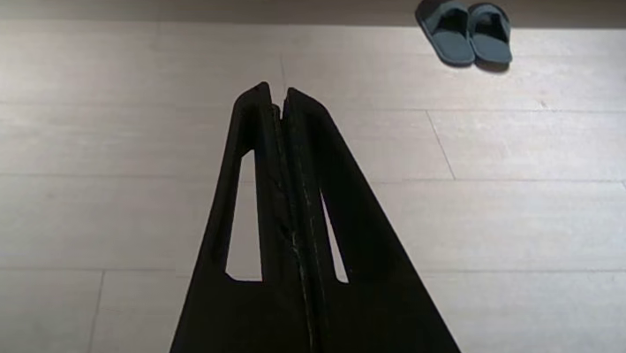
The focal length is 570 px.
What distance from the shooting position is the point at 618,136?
122.5 cm

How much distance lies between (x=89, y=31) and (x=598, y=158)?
110.7cm

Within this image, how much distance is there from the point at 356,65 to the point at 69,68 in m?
0.632

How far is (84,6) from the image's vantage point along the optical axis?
1333 millimetres

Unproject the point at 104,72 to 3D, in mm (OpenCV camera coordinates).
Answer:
(-446, -221, 1168)

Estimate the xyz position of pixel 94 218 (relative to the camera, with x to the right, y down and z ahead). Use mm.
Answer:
(-358, 70, 906)

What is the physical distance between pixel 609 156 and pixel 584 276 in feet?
1.076

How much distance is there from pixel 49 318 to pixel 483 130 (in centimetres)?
86.6

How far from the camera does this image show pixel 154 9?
1.361 meters

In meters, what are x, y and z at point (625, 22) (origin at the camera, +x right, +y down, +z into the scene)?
(0.797, -0.399, 1.548)

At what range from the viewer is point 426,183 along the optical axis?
3.480ft

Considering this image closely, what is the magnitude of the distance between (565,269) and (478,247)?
0.432 ft

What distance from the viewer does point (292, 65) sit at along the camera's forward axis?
4.158 feet

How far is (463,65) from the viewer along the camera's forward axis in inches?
52.62

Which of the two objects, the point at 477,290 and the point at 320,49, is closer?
the point at 477,290

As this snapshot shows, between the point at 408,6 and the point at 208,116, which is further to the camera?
the point at 408,6

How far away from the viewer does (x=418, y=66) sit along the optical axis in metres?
1.316

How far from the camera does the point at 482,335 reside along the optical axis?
2.836ft

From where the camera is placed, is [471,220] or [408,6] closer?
[471,220]

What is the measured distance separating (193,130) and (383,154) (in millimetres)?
363

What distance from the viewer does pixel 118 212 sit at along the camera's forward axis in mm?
922
